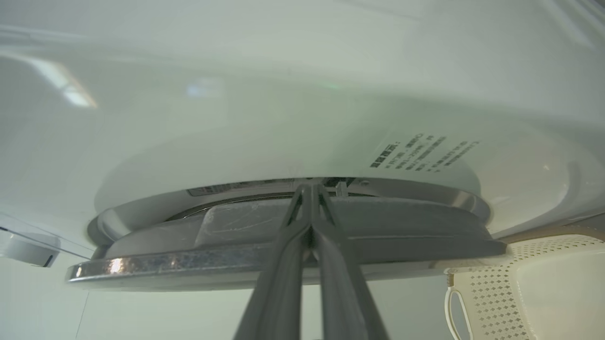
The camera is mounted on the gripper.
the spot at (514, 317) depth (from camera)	38 centimeters.
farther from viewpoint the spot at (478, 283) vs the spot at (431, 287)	The spot at (431, 287).
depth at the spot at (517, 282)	39 centimeters.
